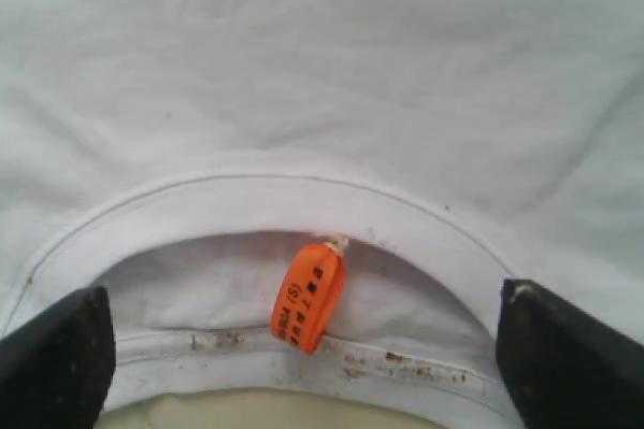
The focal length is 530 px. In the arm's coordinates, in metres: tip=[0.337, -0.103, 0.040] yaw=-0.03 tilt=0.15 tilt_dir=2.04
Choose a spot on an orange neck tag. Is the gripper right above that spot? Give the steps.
Orange neck tag: pixel (308, 296)
Where the gripper would land: (311, 265)
Offset right in the picture ≈ -0.001 m
Offset up in the picture ≈ -0.008 m
Picture right, in the arm's axes = (cos(yaw), sin(yaw)) = (cos(-0.03), sin(-0.03)) = (1.000, -0.030)
Picture up, in the arm's axes = (-sin(yaw), cos(yaw)) = (0.030, 1.000)
Move = offset right * picture right + offset up * picture up = -0.001 * (1.000, -0.030) + (-0.008) * (0.030, 1.000) = (-0.001, -0.008) m
Target = tip + move = (0.337, -0.103) + (-0.001, -0.008) = (0.336, -0.111) m
Length of the move = sqrt((-0.001)^2 + (-0.008)^2) = 0.008 m
Lined up (within 0.02 m)? 0.008 < 0.02, so yes
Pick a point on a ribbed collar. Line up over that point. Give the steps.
Ribbed collar: pixel (280, 200)
Where the gripper would land: (311, 265)
Offset right in the picture ≈ -0.010 m
Offset up in the picture ≈ 0.015 m
Picture right, in the arm's axes = (cos(yaw), sin(yaw)) = (cos(-0.03), sin(-0.03)) = (1.000, -0.030)
Picture up, in the arm's axes = (-sin(yaw), cos(yaw)) = (0.030, 1.000)
Move = offset right * picture right + offset up * picture up = -0.010 * (1.000, -0.030) + 0.015 * (0.030, 1.000) = (-0.010, 0.015) m
Target = tip + move = (0.337, -0.103) + (-0.010, 0.015) = (0.327, -0.088) m
Length of the move = sqrt((-0.010)^2 + 0.015^2) = 0.018 m
Already lined up (within 0.02 m)? 0.018 < 0.02, so yes
